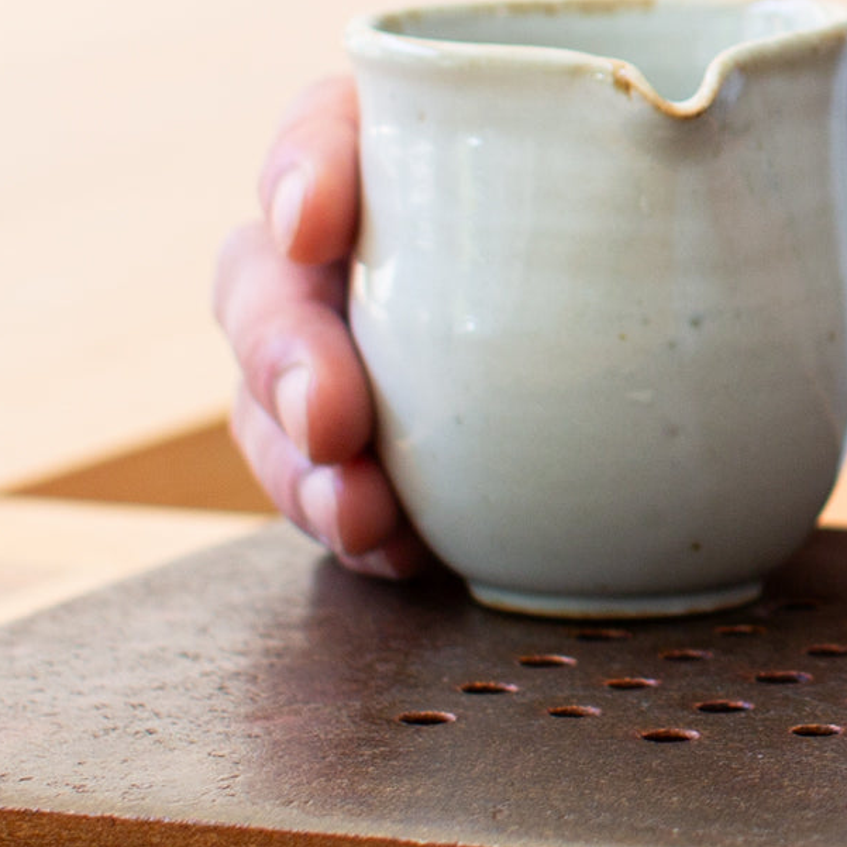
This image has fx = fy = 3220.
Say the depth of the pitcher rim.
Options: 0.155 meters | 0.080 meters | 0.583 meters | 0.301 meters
0.583 meters
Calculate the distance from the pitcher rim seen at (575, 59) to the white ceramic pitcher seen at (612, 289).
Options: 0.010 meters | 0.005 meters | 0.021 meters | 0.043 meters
0.043 meters
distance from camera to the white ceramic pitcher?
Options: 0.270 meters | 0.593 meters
0.593 meters
